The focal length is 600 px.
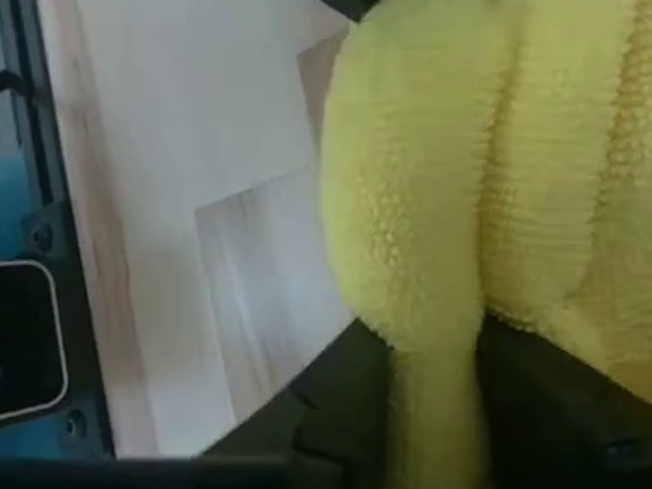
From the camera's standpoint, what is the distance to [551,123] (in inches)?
3.17

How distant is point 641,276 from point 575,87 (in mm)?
29

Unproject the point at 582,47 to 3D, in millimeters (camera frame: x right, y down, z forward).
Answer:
(35, -27, 79)

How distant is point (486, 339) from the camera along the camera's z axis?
0.090 meters

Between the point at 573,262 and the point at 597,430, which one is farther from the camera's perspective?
the point at 573,262

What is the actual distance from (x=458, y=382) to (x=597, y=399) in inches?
0.90

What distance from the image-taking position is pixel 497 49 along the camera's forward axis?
8.2cm

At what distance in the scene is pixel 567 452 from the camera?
0.066m

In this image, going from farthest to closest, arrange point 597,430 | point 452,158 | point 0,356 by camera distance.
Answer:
1. point 0,356
2. point 452,158
3. point 597,430

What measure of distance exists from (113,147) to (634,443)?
0.140 metres

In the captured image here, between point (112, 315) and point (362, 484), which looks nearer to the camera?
point (362, 484)

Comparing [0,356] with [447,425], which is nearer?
[447,425]

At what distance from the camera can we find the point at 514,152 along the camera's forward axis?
8.3cm

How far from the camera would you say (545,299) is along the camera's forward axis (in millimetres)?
86

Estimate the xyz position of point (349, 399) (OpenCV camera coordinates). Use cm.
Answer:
(0.3, 1.8, 7.1)

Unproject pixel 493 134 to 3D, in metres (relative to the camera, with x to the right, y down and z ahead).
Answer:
(0.024, -0.016, 0.084)

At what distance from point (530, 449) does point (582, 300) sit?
0.078 feet

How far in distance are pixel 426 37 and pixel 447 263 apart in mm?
32

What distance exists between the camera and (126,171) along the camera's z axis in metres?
0.158

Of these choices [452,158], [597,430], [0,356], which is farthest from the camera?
[0,356]

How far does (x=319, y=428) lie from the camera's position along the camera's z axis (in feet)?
0.210

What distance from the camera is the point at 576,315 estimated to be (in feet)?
0.287

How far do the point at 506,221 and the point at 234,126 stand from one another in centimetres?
7.5
